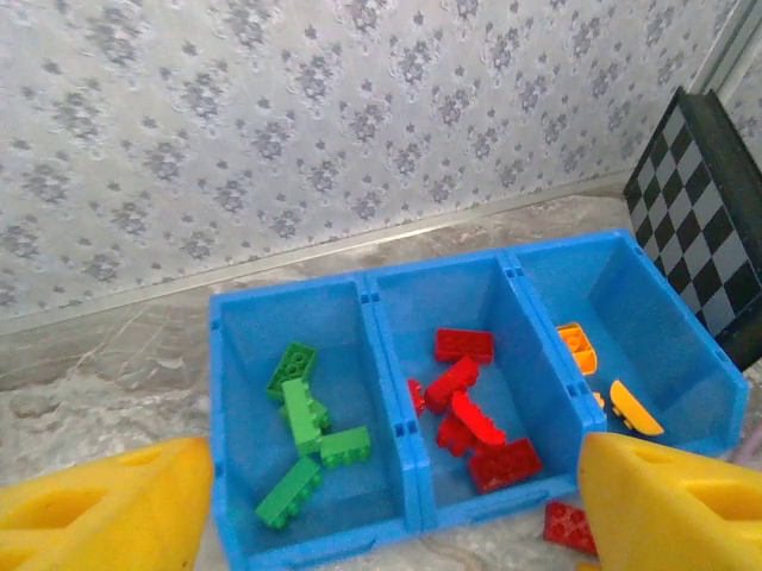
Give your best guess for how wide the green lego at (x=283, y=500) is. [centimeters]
around 2.9 centimetres
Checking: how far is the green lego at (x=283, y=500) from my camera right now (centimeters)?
around 40.8 centimetres
